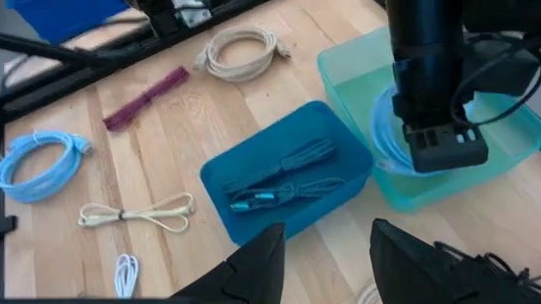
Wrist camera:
**Which of the image's two halves, left or right, should you print if you want the part of the pale green translucent plastic bin located at (354,64) out of the print?**
left

**Hit the pale green translucent plastic bin located at (354,64) from its left side, as seen in the image: would it move toward the picture's middle?**
no

